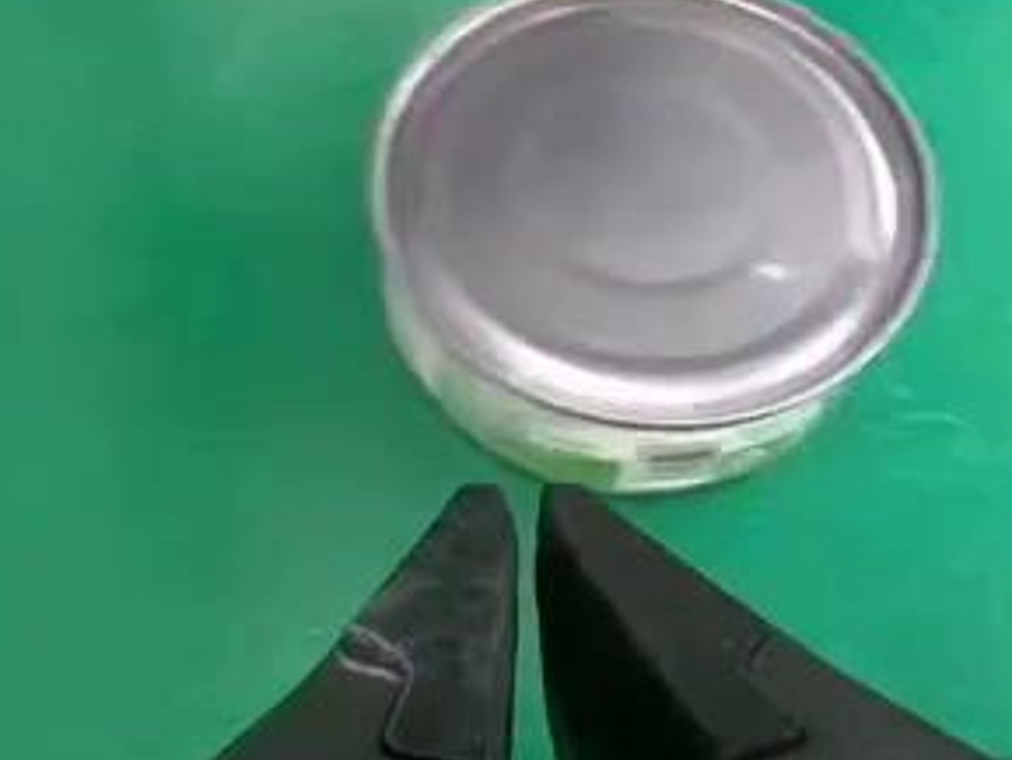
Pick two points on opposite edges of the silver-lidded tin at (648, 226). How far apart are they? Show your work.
Actual size ≈ 7.5 cm
Edges: (450, 28), (822, 400)
Size in the image = √((822 − 450)² + (400 − 28)²) = 526 px
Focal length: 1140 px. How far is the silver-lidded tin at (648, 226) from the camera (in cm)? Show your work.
Distance from the camera = focal length × actual size ÷ size in the image = 1140 × 7.5 ÷ 526 = 16.3 cm
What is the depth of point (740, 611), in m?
0.079
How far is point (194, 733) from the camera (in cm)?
16.8
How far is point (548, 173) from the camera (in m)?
0.161
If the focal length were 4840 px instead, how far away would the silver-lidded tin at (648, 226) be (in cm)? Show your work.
Distance from the camera = focal length × actual size ÷ size in the image = 4840 × 7.5 ÷ 526 = 69.0 cm
